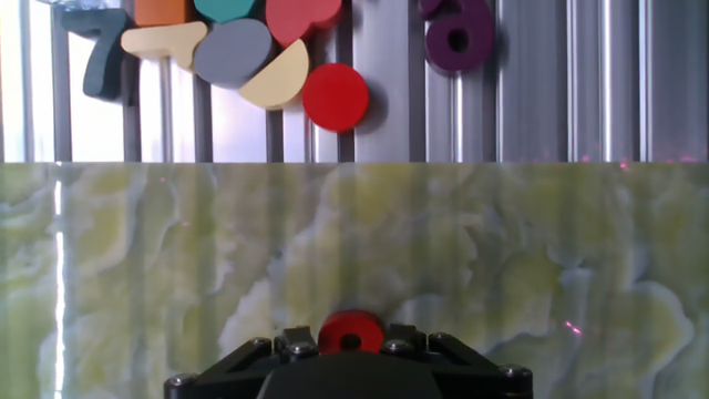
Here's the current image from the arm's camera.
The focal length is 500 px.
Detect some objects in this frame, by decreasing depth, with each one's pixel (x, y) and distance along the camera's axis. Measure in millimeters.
1. purple number six: [461, 42]; 258 mm
2. beige number block: [180, 42]; 257 mm
3. dark number seven: [102, 77]; 257 mm
4. gray oval block: [234, 51]; 255 mm
5. yellow semicircle block: [277, 85]; 253 mm
6. red heart block: [336, 96]; 251 mm
7. red round block: [366, 326]; 249 mm

